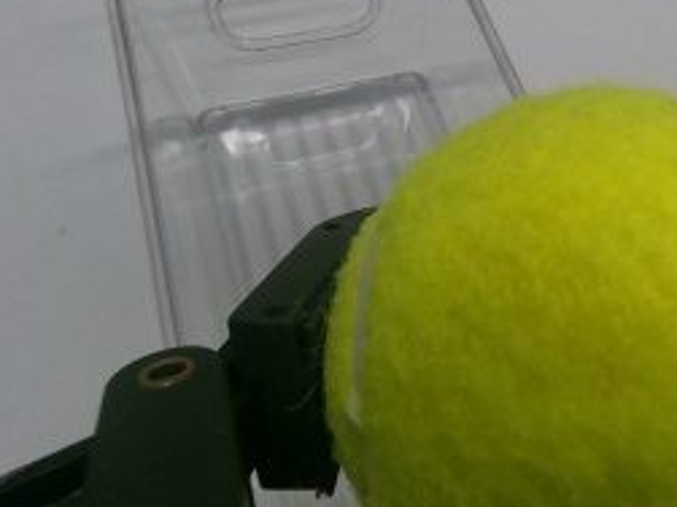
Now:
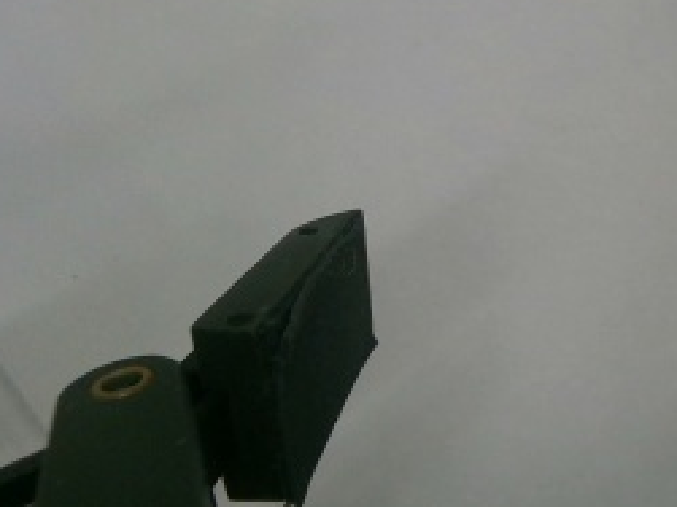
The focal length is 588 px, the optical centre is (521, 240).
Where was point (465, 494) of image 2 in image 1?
out of view
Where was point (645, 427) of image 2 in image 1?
out of view
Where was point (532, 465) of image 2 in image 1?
out of view
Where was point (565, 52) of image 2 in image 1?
out of view
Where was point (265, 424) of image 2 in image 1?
on the gripper
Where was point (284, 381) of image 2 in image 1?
on the gripper
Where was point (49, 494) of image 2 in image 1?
on the gripper
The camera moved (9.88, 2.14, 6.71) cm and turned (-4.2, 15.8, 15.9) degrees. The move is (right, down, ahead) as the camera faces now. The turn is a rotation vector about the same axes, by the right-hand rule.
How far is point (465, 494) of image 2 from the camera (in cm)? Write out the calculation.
In image 1: out of view, so can't triangulate
Depth ≈ 15.8 cm
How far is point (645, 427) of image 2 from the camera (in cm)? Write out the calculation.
In image 1: out of view, so can't triangulate
Depth ≈ 18.3 cm
